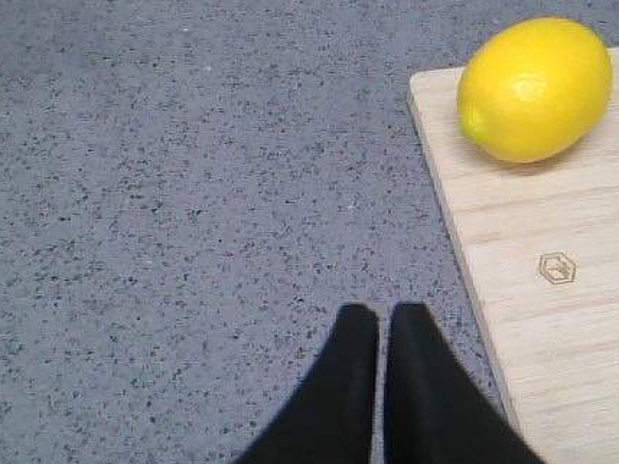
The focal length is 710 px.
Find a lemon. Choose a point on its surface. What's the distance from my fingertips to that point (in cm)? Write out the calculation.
Where the fingertips would meet: pixel (382, 354), depth ≈ 11.6 cm
Lemon: pixel (536, 87), depth ≈ 32.3 cm
Forward = object depth − fingertip depth = 32.3 − 11.6 = 20.7 cm
Right of the fingertips ≈ 6.9 cm
Down from the fingertips ≈ -6.3 cm
Straight-line distance = √(forward² + right² + down²) = √(20.7² + 6.9² + (-6.3)²) = 22.7 cm
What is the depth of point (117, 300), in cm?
33.2
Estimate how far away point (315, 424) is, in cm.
7.8
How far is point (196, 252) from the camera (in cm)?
34.9
